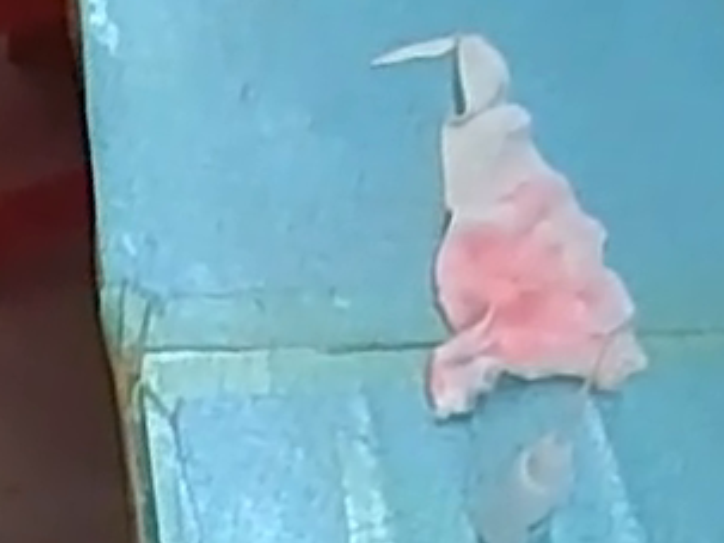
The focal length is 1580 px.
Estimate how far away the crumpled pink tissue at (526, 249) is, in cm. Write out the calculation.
Opposite edges: (474, 33), (538, 380)
Actual span ≈ 17.5 cm
Span in the image = sqrt((538 - 474)^2 + (380 - 33)^2) = 353 px
Depth = focal length * actual span / span in the image = 1580 * 17.5 / 353 = 78.3 cm
